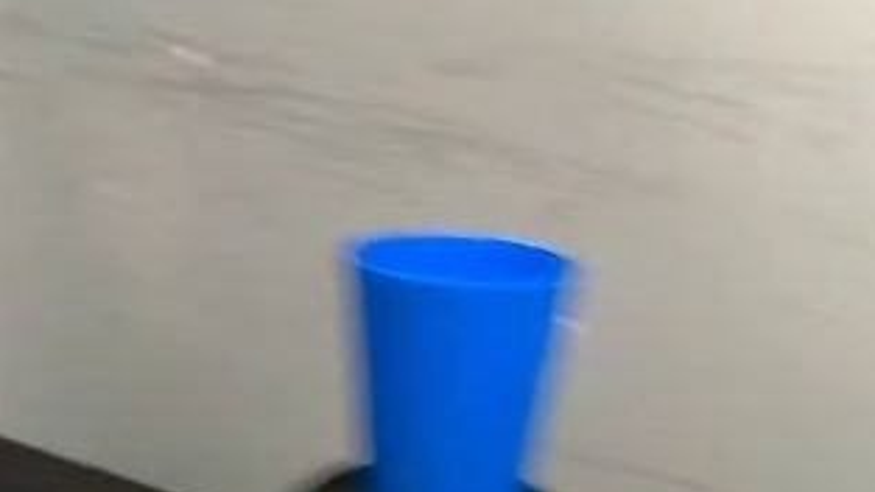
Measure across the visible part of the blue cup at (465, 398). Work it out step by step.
Physical size ≈ 4.9 cm
Edges: (362, 398), (543, 398)
Apparent size = 543 - 362 = 181 px
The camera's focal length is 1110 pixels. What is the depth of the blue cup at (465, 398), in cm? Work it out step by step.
Distance from the camera = focal length × physical size / apparent size = 1110 × 4.9 / 181 = 30.0 cm
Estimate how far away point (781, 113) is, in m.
0.63
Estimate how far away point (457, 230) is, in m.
0.74
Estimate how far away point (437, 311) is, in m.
0.28
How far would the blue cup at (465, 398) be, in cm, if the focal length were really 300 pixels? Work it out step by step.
Distance from the camera = focal length × physical size / apparent size = 300 × 4.9 / 181 = 8.1 cm
